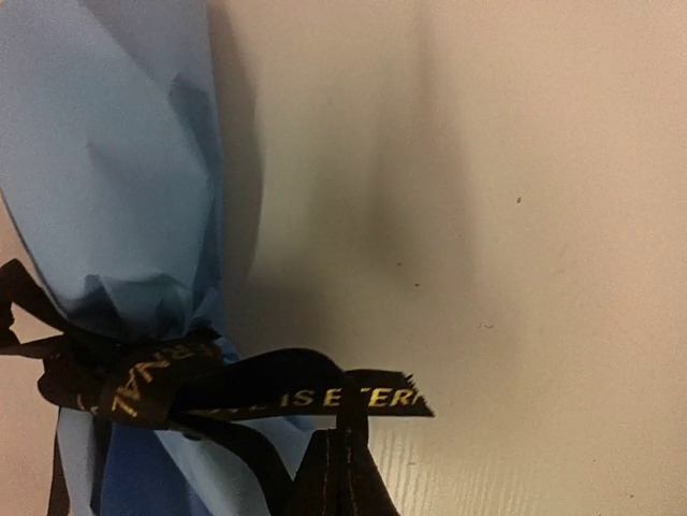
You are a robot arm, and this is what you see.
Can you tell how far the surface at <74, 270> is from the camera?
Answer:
111mm
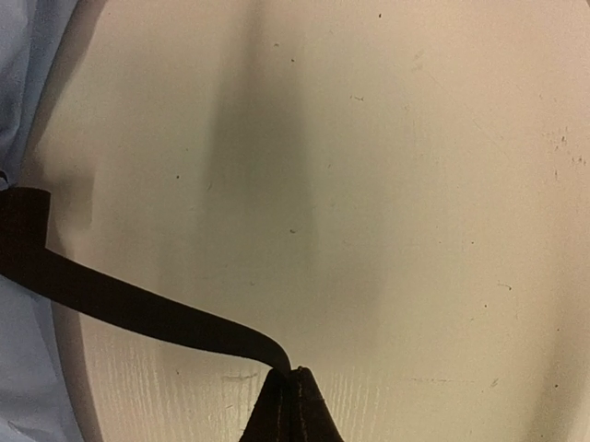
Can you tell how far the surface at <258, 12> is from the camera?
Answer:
155mm
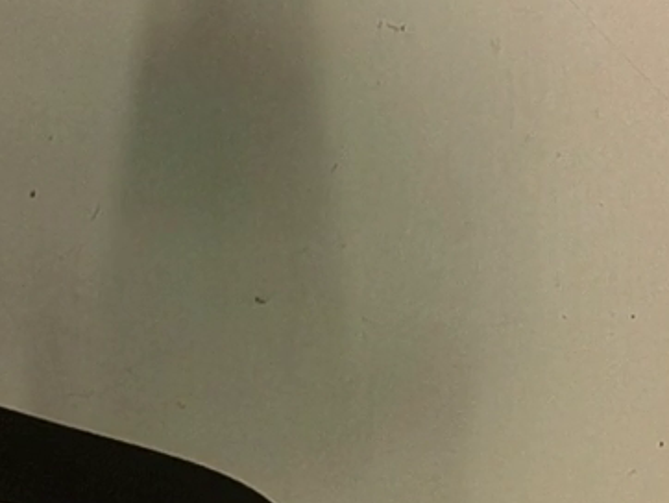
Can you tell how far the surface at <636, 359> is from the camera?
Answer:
162mm
